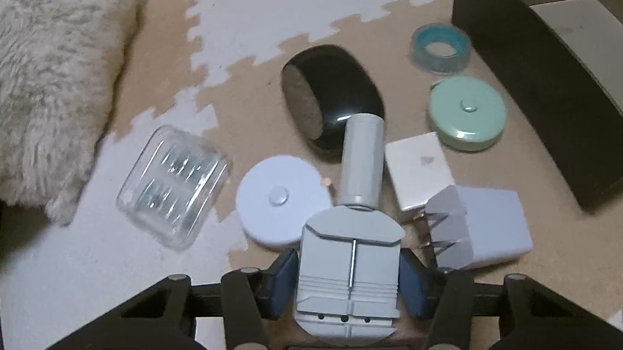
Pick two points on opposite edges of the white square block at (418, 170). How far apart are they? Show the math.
Physical span ≈ 3.1 cm
Edges: (390, 180), (446, 162)
Span in pixels = sqrt((446 - 390)^2 + (180 - 162)^2) = 59 px
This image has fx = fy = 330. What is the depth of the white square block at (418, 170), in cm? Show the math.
Depth = focal length * physical span / span in pixels = 330 * 3.1 / 59 = 17.3 cm
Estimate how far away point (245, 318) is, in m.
0.074
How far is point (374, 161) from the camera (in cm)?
15.4
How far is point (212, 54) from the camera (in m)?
0.256
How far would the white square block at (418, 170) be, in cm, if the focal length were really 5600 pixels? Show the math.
Depth = focal length * physical span / span in pixels = 5600 * 3.1 / 59 = 294.2 cm
